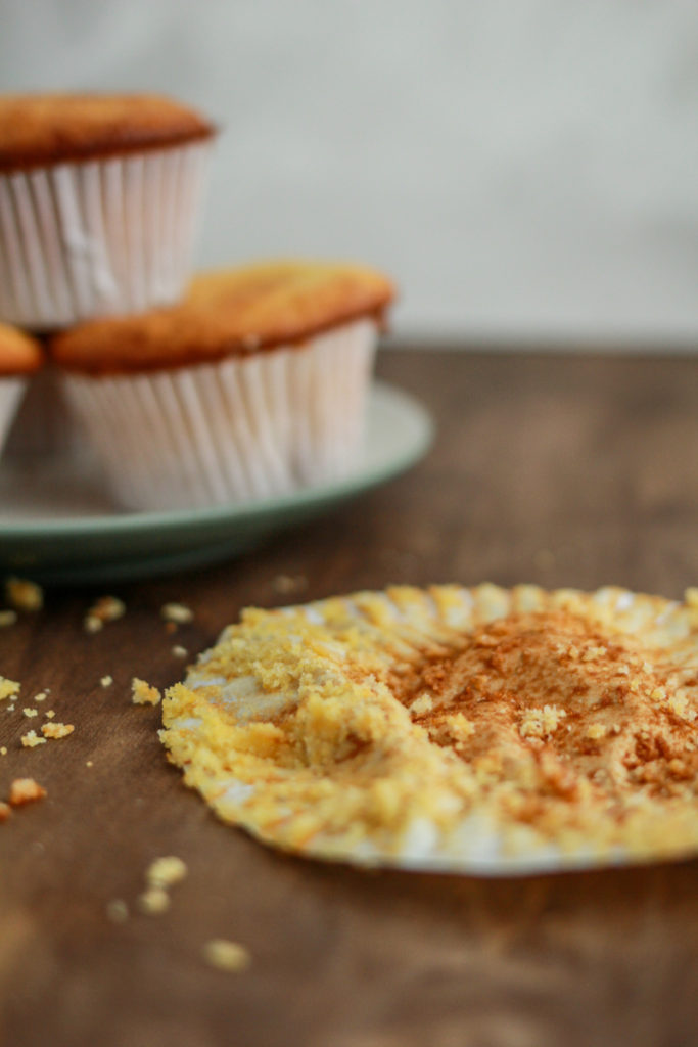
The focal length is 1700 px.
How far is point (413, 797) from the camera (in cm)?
25.6
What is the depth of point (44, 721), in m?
0.291
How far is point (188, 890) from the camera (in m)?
0.252
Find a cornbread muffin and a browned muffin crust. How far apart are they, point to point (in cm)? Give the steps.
Cornbread muffin: at (231, 383), depth ≈ 36.4 cm
Browned muffin crust: at (228, 318), depth ≈ 36.1 cm
Gap in the image plane ≈ 1.3 cm
Depth gap = 36.4 − 36.1 = 0.3 cm
Total distance = √(gap in the image plane² + depth gap²) = √(1.3² + 0.3²) = 1.3 cm
